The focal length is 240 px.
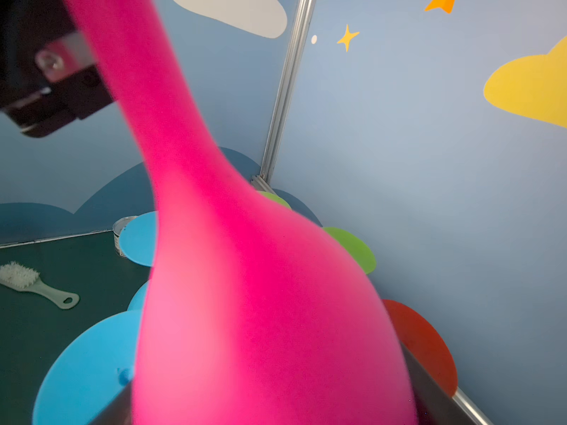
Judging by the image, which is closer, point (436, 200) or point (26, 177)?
point (436, 200)

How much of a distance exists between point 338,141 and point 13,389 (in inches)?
28.26

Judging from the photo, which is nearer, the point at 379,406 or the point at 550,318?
the point at 379,406

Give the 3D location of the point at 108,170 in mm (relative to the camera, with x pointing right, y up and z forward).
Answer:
(-454, 102, 594)

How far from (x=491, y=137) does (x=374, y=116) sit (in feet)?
0.684

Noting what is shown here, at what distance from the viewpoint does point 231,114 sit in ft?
2.261

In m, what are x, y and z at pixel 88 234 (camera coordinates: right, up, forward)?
(-0.493, -0.051, 0.587)

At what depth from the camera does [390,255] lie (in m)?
0.543

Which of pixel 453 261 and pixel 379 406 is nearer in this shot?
pixel 379 406

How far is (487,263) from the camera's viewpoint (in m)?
0.412

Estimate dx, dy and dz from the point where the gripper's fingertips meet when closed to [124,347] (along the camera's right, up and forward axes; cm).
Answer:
(-9.4, -3.4, 5.2)

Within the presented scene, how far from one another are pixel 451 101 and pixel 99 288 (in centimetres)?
75.0

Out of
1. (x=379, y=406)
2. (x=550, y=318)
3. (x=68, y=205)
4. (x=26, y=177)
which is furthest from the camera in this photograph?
(x=68, y=205)

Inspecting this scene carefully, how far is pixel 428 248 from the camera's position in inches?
18.89

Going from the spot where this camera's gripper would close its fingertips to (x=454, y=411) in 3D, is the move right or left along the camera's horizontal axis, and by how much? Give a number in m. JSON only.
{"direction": "right", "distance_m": 0.042}

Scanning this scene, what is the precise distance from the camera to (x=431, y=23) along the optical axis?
0.415 meters

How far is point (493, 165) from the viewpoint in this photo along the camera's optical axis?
0.384m

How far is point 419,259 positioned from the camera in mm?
497

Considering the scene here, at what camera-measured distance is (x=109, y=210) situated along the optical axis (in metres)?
0.649

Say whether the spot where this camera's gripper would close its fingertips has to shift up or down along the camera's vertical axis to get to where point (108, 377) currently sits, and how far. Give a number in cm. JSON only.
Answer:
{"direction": "down", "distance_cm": 4.4}

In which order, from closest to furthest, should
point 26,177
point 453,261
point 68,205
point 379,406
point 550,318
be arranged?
point 379,406
point 550,318
point 453,261
point 26,177
point 68,205

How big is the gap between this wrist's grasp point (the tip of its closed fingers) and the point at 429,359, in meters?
0.174

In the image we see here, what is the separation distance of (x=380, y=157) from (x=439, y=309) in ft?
0.987

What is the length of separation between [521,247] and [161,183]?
1.645 feet

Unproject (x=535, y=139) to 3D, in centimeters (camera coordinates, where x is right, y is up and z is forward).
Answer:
(35.3, 9.7, 34.4)

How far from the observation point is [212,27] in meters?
0.545
